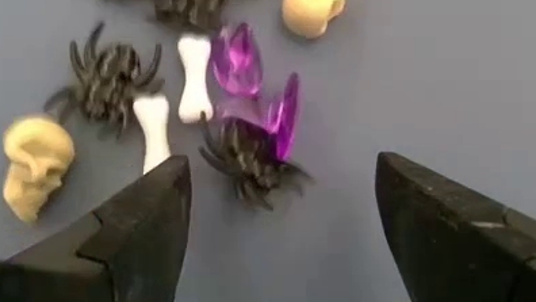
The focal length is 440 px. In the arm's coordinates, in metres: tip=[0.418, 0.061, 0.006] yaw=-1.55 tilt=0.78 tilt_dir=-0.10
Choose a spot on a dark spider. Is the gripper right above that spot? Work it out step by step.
Dark spider: pixel (248, 155)
Spot straight below the gripper: (275, 192)
Error right in the image: about -0.008 m
Error up in the image: about 0.009 m
Image right, in the arm's axes = (cos(yaw), sin(yaw)) = (cos(-1.55), sin(-1.55)) = (0.021, -1.000)
Image up, in the arm's axes = (-sin(yaw), cos(yaw)) = (1.000, 0.021)
Move = error right * image right + error up * image up = -0.008 * (0.021, -1.000) + 0.009 * (1.000, 0.021) = (0.009, 0.008) m
New position = tip + move = (0.418, 0.061) + (0.009, 0.008) = (0.427, 0.069) m
Length of the move = sqrt(0.009^2 + 0.008^2) = 0.012 m
Lined up (within 0.02 m)? 0.012 < 0.02, so yes
